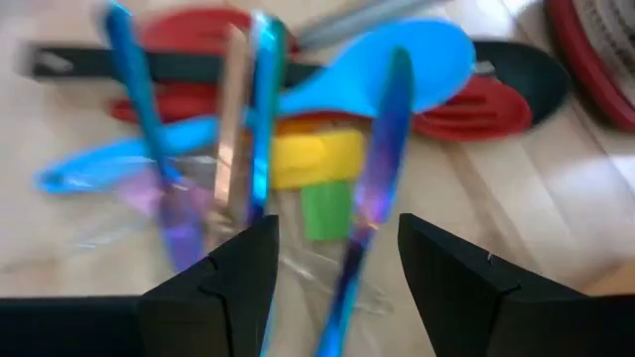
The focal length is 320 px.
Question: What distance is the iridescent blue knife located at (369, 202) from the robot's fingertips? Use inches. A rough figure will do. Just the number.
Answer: 3

